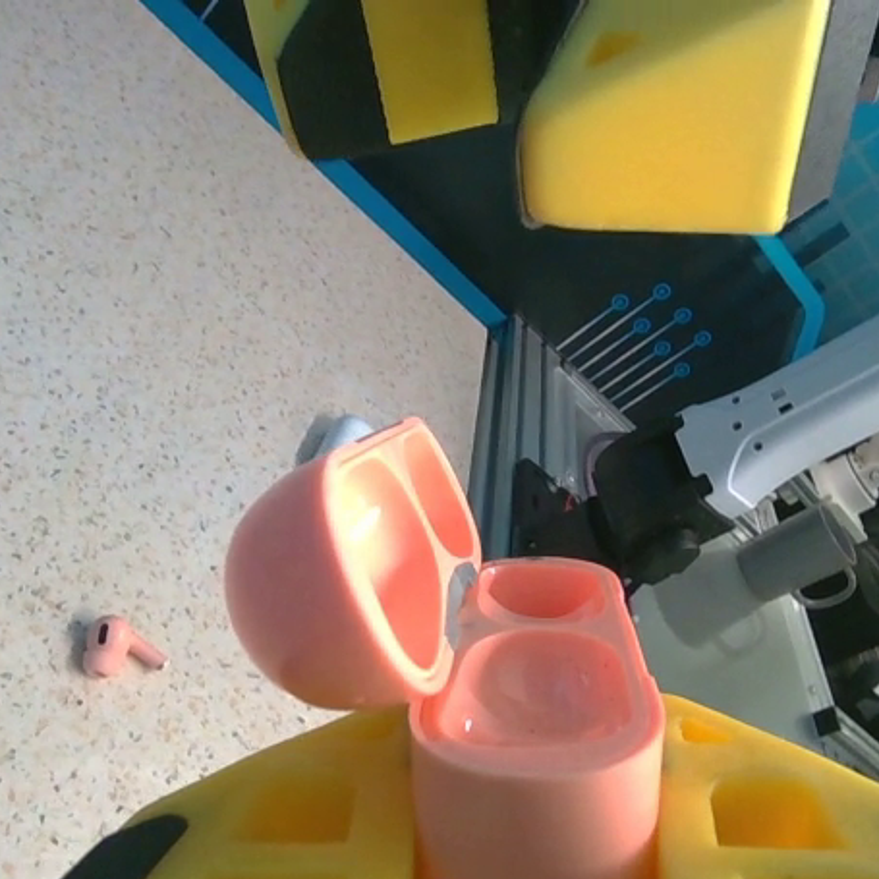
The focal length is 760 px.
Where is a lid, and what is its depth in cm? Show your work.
Pixel: (354, 561)
Endpoints: (309, 464), (406, 700)
Apparent size = √((406 - 309)² + (700 - 464)²) = 255 px
Real size ≈ 1.9 cm
Distance = focal length · real size / apparent size = 760 · 1.9 / 255 = 5.7 cm
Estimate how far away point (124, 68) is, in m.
0.479
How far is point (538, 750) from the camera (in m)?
0.057
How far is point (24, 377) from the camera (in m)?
0.319
